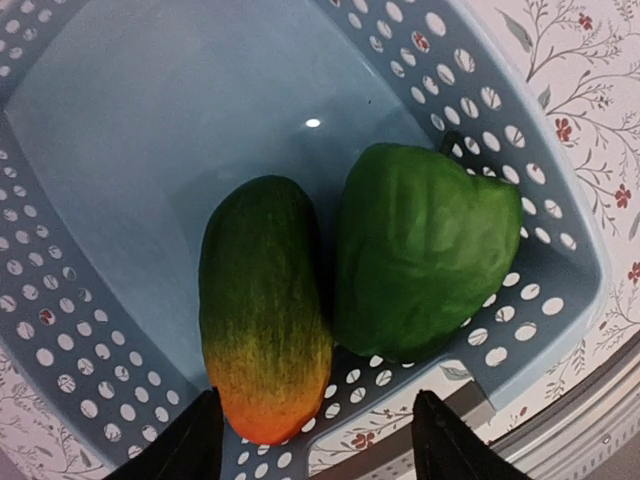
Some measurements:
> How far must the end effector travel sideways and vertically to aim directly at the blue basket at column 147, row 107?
9.1 cm to the left, 8.1 cm up.
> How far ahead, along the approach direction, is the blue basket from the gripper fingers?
10.9 cm.
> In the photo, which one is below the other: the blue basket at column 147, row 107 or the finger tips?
The finger tips.
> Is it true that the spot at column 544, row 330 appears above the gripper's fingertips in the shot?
Yes.
